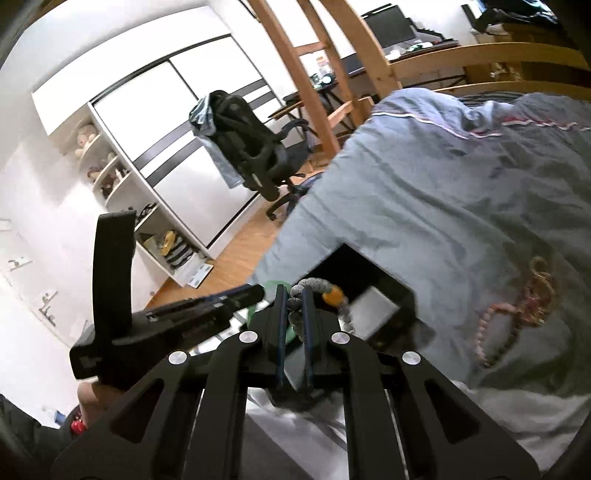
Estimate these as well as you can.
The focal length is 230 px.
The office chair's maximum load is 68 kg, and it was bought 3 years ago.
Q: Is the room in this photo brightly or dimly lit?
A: Brightly
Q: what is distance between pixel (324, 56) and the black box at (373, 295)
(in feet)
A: 7.3 feet
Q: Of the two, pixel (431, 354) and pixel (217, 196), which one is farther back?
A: pixel (217, 196)
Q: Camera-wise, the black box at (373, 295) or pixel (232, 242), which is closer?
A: the black box at (373, 295)
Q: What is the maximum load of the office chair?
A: 68 kg
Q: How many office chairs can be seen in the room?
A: One
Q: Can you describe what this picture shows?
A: A wide-angle view from a gripper over a bed with grey bedding, where a black box and a rope-like item sit near the jaws, with a wardrobe and an office chair in the background.
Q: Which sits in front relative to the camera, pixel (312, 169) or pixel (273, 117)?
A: pixel (273, 117)
